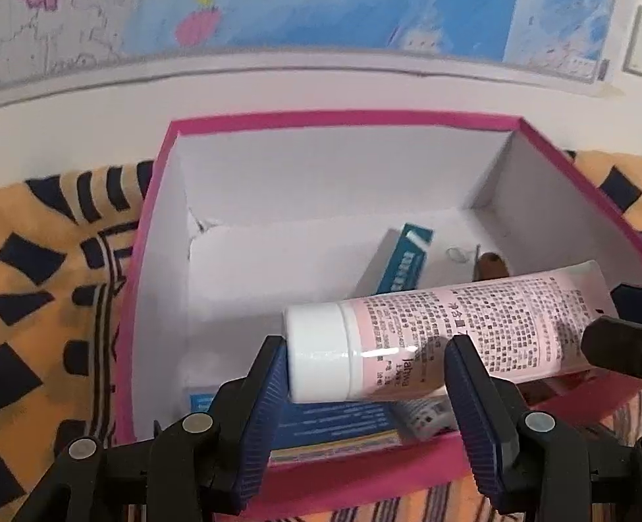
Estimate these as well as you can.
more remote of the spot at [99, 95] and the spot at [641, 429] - The spot at [99, 95].
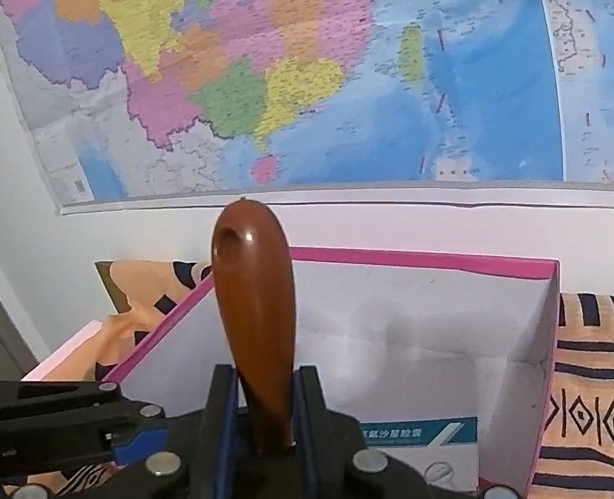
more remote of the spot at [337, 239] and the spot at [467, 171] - The spot at [337, 239].
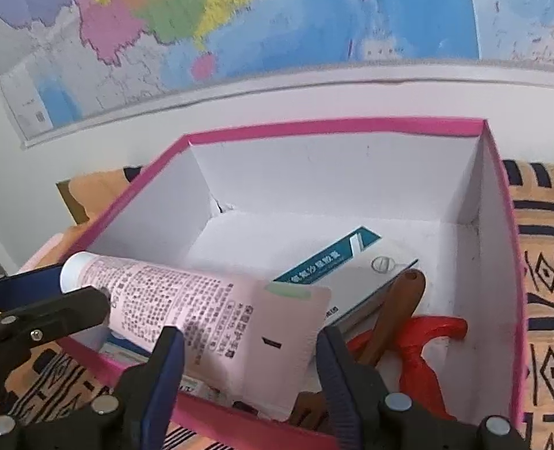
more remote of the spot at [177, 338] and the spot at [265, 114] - The spot at [265, 114].
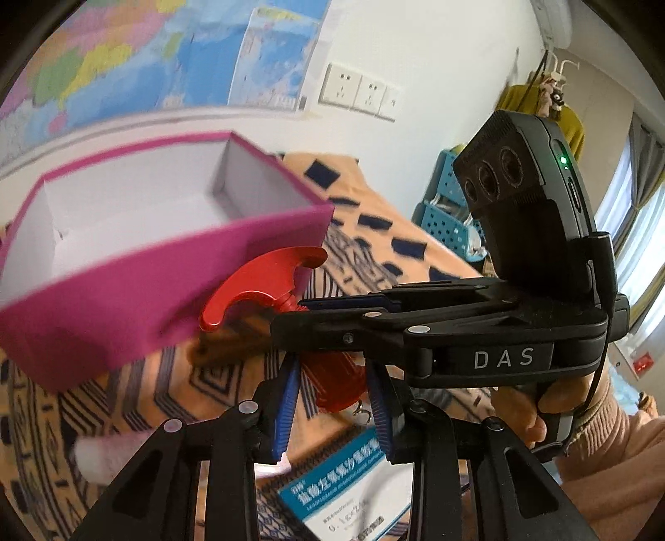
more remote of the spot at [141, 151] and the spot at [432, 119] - The spot at [432, 119].
